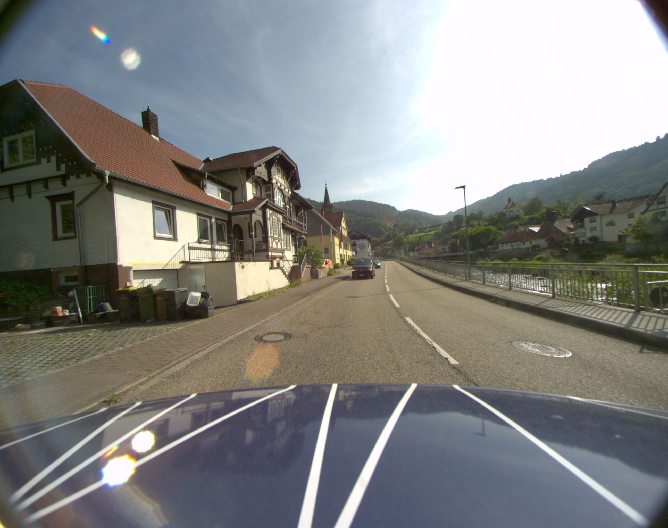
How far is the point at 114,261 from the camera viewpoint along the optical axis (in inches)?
313

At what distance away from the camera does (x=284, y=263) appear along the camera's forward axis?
17.8 m

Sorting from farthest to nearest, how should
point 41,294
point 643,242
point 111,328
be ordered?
point 643,242 → point 41,294 → point 111,328

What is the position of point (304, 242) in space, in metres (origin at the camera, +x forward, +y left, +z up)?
(50.76, 6.65, 5.09)

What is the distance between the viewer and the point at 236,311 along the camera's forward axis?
8797 millimetres

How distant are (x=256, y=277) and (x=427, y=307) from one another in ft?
26.6

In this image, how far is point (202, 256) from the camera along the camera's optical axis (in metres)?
11.8

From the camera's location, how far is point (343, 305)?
9472mm

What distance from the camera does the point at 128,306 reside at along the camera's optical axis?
6.94 m

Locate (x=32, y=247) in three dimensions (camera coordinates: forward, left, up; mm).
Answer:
(8681, 11197, 722)

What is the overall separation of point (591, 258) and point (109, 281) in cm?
8568

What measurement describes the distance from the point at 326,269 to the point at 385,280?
6.97 m

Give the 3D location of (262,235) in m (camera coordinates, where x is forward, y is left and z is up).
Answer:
(15.09, 4.69, 1.99)

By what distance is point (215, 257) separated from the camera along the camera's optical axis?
12.8 meters

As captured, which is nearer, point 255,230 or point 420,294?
point 420,294

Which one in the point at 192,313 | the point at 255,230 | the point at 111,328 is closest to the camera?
the point at 192,313

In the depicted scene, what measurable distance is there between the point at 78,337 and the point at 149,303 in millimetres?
1721

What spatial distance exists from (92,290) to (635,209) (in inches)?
3822

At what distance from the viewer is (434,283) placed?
58.2 feet

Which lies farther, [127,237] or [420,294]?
[420,294]

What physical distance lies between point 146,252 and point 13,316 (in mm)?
3765

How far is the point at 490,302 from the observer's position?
9.68 meters

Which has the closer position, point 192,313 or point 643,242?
point 192,313
